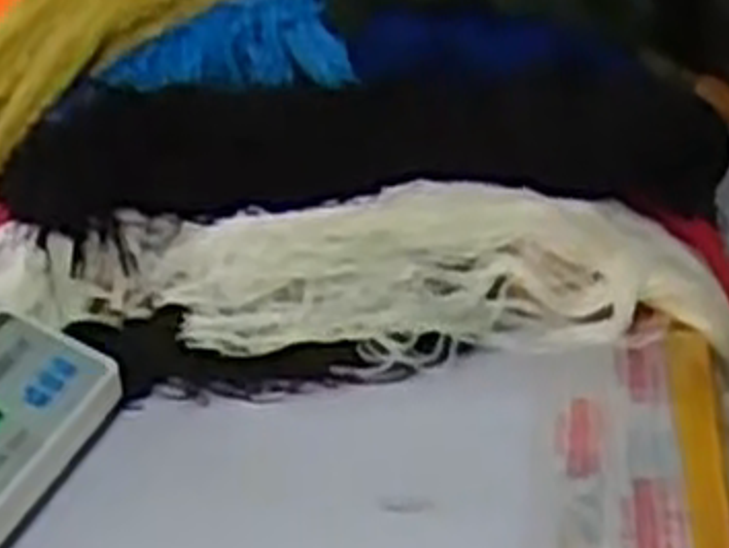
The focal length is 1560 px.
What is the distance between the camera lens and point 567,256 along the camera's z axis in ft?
2.893

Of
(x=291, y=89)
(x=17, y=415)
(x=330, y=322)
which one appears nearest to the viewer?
(x=17, y=415)

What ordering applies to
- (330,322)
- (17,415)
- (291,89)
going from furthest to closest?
(291,89) > (330,322) > (17,415)

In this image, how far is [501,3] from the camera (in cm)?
101.4

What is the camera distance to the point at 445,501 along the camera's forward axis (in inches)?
30.85

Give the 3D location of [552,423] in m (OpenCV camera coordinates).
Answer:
(0.096, 0.076, 0.792)

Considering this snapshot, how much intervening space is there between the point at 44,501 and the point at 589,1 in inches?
19.79

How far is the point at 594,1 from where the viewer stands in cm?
101.9

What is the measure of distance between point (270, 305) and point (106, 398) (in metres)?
0.108

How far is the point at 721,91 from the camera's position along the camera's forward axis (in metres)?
1.141

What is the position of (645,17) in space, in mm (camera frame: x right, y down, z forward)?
(190, -173, 1054)

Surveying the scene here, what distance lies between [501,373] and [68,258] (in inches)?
10.44

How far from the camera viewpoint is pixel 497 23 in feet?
3.294

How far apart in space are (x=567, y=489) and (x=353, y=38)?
382 millimetres

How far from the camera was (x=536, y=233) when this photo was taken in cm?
88.4

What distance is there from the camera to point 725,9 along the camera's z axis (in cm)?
114.2

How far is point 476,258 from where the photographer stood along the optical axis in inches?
34.87

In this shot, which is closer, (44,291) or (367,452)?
(367,452)

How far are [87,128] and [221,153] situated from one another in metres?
0.084

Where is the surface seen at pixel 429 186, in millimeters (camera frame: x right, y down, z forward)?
(37, -50, 885)

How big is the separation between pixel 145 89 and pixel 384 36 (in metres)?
0.157
